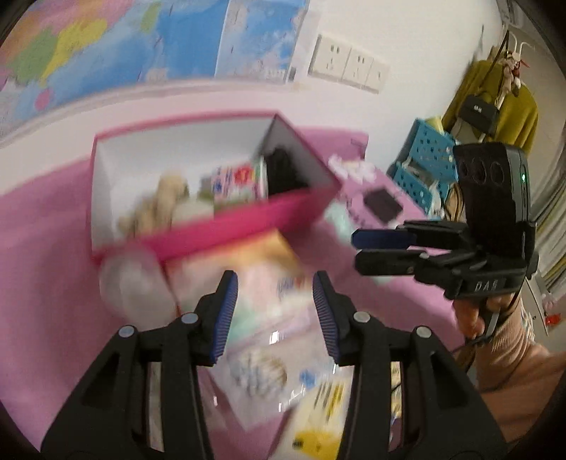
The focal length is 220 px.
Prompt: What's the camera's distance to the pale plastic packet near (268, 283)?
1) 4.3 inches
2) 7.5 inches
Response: 2

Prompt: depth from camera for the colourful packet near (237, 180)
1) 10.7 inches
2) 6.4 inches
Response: 1

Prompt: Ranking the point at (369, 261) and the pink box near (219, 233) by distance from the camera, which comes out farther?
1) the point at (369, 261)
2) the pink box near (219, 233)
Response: 2

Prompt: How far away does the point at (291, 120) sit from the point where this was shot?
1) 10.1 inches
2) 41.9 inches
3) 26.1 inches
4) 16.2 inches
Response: 4

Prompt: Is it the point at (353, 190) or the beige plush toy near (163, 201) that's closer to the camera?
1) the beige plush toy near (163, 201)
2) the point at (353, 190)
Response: 1

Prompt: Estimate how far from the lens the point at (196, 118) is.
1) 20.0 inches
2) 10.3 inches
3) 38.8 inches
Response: 2

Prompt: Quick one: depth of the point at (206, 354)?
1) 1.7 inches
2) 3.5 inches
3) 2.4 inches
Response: 3

